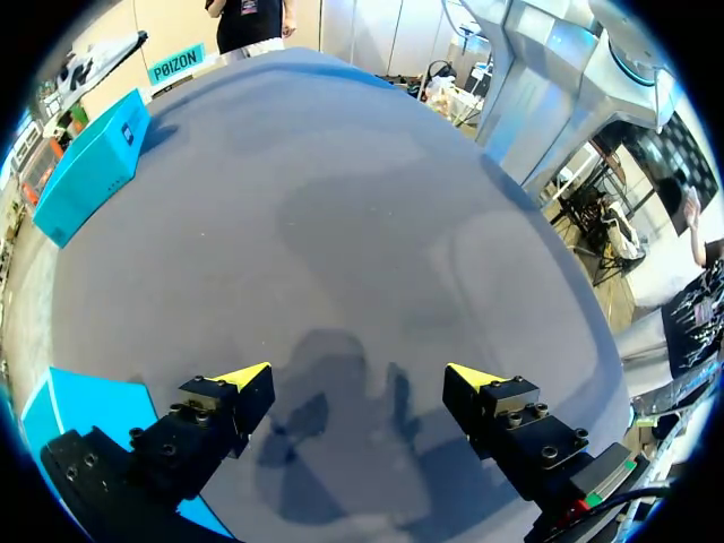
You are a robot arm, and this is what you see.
- Let me know the depth of the point at 296,345. (in centimeters)
- roughly 21.4 centimeters
- Is the point at 431,281 nearer the camera than the point at 281,158 is?
- yes
- The point at 416,414 or the point at 515,114: which one is nearer the camera?
- the point at 416,414
